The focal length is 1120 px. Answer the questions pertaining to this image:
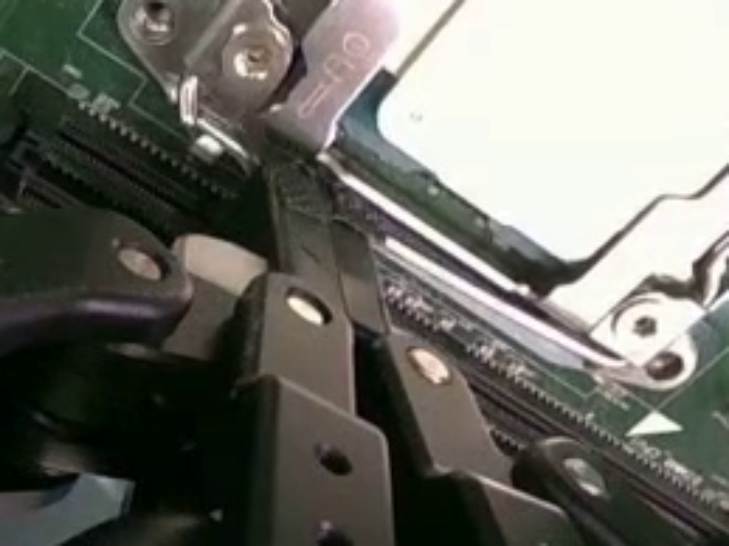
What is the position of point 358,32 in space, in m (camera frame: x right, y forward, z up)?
(-0.001, 0.139, 0.029)

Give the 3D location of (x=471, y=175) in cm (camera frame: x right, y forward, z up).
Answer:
(1.4, 15.0, 1.3)

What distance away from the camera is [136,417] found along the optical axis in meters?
0.109

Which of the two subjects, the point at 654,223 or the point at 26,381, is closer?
the point at 26,381

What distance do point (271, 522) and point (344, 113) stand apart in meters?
0.078

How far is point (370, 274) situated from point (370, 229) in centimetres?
1.9

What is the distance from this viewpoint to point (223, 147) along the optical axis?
14.9 cm

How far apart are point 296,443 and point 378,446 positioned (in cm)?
1.1

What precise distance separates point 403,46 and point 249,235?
31 millimetres

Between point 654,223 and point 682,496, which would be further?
point 682,496

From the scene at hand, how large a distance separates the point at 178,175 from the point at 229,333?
0.045 meters

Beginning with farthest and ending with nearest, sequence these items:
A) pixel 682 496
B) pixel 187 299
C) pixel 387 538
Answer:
pixel 682 496
pixel 187 299
pixel 387 538

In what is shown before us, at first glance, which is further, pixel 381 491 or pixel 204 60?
pixel 204 60

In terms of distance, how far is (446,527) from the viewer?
0.101 m

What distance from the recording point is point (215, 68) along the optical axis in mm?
142

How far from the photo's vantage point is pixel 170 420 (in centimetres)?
11.1

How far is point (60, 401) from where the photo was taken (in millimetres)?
104

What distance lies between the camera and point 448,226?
16.0 cm

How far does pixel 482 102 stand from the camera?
14.4cm

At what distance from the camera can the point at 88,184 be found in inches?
5.99

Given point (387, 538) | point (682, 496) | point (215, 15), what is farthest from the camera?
point (682, 496)

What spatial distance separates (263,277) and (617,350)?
0.070 m

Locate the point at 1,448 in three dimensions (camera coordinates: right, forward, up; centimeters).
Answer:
(-3.4, 10.3, -1.7)
